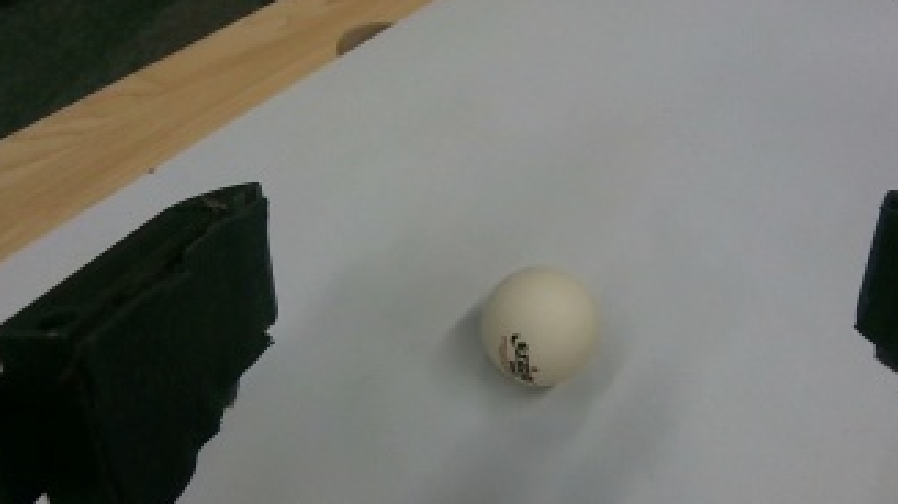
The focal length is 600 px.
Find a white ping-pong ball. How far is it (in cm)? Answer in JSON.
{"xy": [541, 318], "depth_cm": 18.9}
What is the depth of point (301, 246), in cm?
24.4
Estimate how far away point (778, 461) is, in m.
0.200
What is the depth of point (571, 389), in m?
0.212
